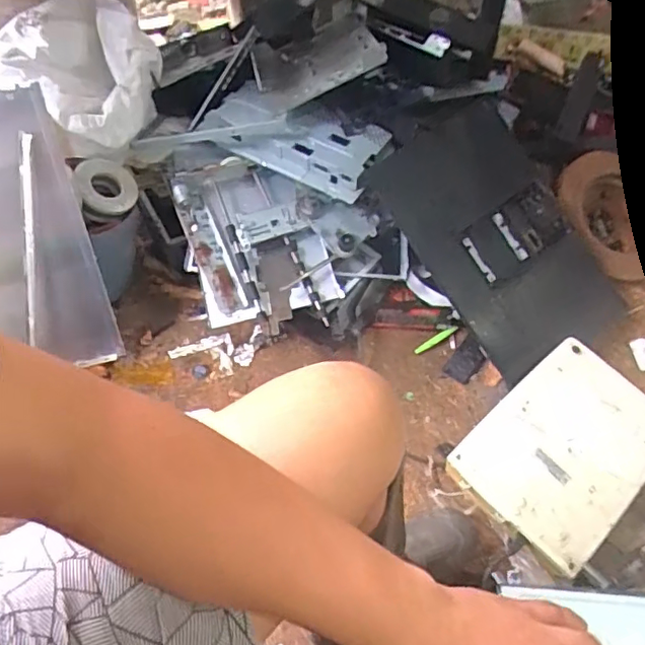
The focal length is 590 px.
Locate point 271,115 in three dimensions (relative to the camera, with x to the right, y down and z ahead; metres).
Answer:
(-0.081, -0.329, 0.930)

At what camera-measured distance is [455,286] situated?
38.46 inches

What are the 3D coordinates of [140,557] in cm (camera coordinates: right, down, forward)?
(-9.1, 11.7, 29.3)

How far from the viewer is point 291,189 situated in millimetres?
969

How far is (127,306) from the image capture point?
1.052m

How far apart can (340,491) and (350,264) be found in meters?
0.644

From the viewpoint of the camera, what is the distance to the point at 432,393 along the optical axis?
95.2 centimetres

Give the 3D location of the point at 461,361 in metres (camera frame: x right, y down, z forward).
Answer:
(0.232, 0.065, 0.978)

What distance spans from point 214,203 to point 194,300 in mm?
175

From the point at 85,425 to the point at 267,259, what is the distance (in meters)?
0.696

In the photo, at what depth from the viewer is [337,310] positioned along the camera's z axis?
943mm

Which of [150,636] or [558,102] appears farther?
[558,102]

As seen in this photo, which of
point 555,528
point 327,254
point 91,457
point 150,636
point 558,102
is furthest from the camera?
point 558,102

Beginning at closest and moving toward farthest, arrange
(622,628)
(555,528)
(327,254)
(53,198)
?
(622,628) → (555,528) → (327,254) → (53,198)

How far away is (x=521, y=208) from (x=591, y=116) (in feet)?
0.897

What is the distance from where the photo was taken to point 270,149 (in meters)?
0.970

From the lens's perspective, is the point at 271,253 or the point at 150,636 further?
the point at 271,253

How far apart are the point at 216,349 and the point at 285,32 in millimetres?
573

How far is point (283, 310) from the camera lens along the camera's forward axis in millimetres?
898

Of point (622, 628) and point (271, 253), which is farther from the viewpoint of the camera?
point (271, 253)

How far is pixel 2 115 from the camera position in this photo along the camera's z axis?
84.2cm

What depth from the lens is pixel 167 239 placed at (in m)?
1.009

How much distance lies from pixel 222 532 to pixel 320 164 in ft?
2.421
